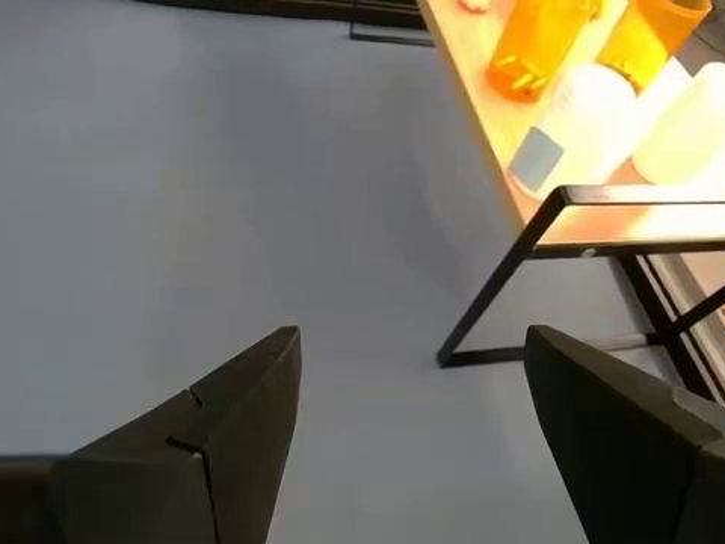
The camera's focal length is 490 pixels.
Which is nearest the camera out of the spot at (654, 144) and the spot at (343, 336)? spot at (654, 144)
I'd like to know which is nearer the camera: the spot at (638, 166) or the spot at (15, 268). spot at (638, 166)
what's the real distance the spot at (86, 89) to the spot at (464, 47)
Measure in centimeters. 32.7
